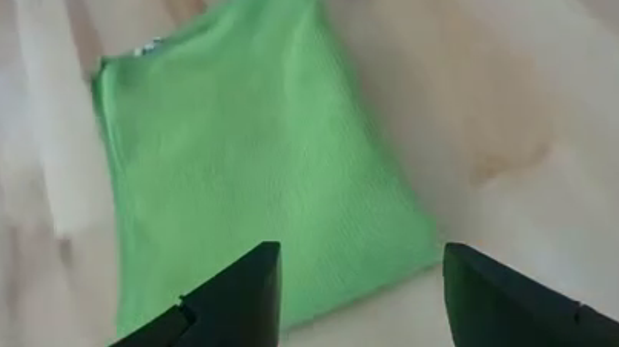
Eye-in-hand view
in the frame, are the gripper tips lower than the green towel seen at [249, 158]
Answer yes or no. Yes.
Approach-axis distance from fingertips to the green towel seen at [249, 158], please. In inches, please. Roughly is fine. 6 in.
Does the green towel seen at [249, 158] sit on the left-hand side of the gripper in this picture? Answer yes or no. Yes.
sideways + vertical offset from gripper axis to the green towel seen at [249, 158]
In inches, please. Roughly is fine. Left: 2 in, down: 1 in.
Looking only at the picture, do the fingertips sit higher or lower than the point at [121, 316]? Higher.
